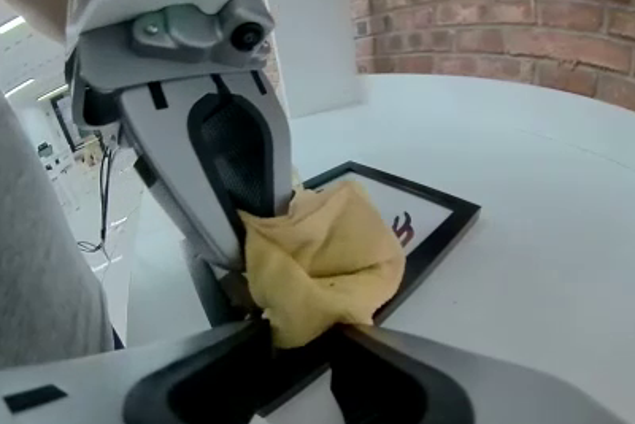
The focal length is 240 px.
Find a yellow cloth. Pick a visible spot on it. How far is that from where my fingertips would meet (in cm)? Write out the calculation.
Where the fingertips would meet: pixel (289, 314), depth ~ 10.7 cm
Yellow cloth: pixel (324, 265), depth ~ 11.7 cm
Ahead = object depth - fingertip depth = 11.7 - 10.7 = 1.0 cm
Right of the fingertips ~ 1.7 cm
Down from the fingertips ~ -2.1 cm
Distance = sqrt(ahead**2 + right**2 + down**2) = sqrt(1.0**2 + 1.7**2 + (-2.1)**2) = 2.9 cm
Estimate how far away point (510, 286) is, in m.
0.12
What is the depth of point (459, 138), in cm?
32.8
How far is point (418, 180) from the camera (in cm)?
24.9
